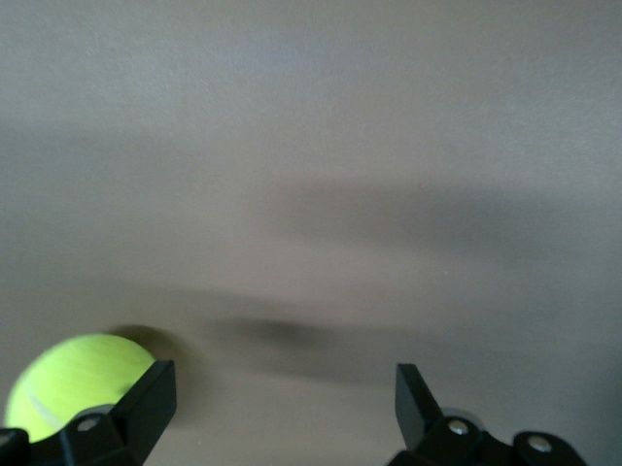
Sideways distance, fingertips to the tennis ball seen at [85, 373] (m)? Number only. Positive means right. -0.096
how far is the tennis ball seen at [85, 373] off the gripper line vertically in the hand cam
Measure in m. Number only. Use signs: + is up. -0.006
